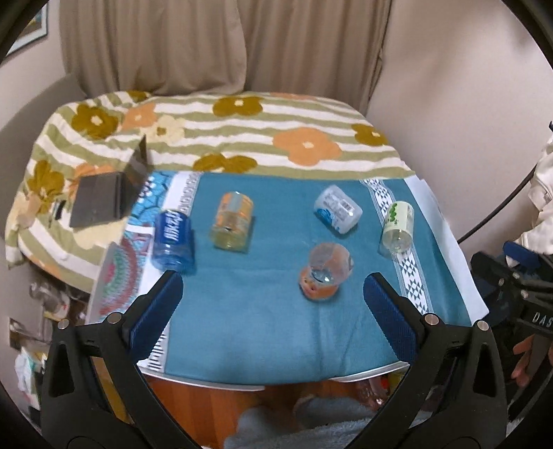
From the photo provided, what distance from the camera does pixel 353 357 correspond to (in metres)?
0.269

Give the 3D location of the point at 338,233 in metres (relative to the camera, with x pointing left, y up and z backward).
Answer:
(-0.119, -0.018, -0.403)

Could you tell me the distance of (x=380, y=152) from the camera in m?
0.885

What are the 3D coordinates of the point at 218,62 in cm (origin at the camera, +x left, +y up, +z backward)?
(35.4, 98.2, -100.7)

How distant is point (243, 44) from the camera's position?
87.4cm

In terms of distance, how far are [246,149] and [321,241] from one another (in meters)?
0.579

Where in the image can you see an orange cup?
(325, 273)

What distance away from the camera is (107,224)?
0.548 m

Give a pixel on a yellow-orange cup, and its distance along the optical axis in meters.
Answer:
(232,221), 0.325 meters

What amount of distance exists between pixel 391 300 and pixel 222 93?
136.8cm

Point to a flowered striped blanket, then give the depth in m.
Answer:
[241,137], 0.860 m

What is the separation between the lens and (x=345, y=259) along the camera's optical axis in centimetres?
27.2

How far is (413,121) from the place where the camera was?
0.920 meters

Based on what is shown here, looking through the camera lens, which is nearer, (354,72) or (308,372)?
(308,372)

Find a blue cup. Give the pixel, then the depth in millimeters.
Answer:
[171,238], 290 millimeters

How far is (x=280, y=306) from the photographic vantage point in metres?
0.313

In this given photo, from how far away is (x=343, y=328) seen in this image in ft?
0.976

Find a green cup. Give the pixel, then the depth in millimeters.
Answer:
(398, 224), 355 millimeters

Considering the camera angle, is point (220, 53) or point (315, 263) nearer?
point (315, 263)

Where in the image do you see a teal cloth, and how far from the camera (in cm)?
(262, 312), 30.5 cm

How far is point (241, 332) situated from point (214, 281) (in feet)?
0.305

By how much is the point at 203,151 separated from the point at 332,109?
2.690ft

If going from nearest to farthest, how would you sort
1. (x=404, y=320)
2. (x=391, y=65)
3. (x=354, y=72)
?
(x=404, y=320) < (x=391, y=65) < (x=354, y=72)
